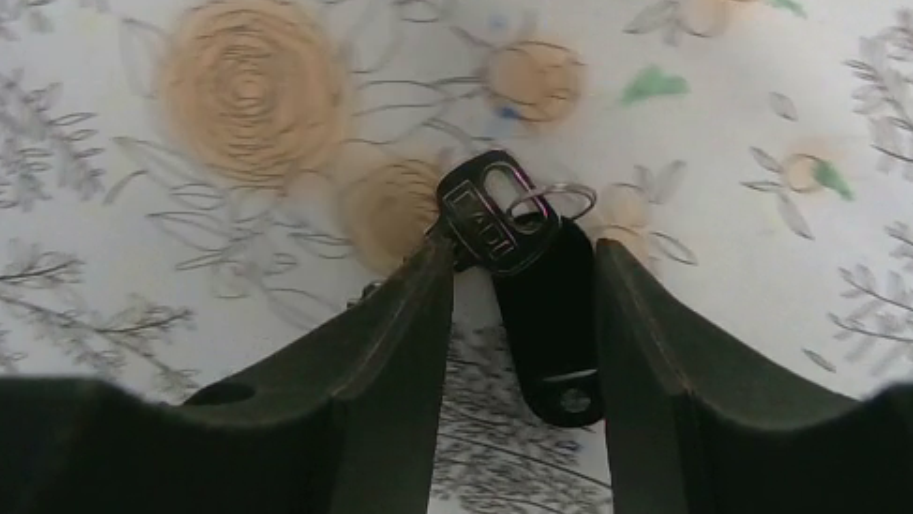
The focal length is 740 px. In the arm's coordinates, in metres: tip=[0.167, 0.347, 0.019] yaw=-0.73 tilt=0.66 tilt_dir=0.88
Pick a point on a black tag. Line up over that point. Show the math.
Black tag: at (550, 316)
Spot straight below the gripper: (523, 253)
Gap right in the image ~ 0.006 m
Gap up in the image ~ -0.014 m
Image right, in the arm's axes = (cos(yaw), sin(yaw)) = (cos(-0.73), sin(-0.73)) = (0.745, -0.667)
Image up, in the arm's axes = (-sin(yaw), cos(yaw)) = (0.667, 0.745)
Move = gap right * image right + gap up * image up = 0.006 * (0.745, -0.667) + (-0.014) * (0.667, 0.745) = (-0.005, -0.014) m
New position = tip + move = (0.167, 0.347) + (-0.005, -0.014) = (0.162, 0.333) m
Length of the move = sqrt((-0.005)**2 + (-0.014)**2) = 0.015 m
Lined up before the move (within 0.02 m)? 0.015 < 0.02, so yes
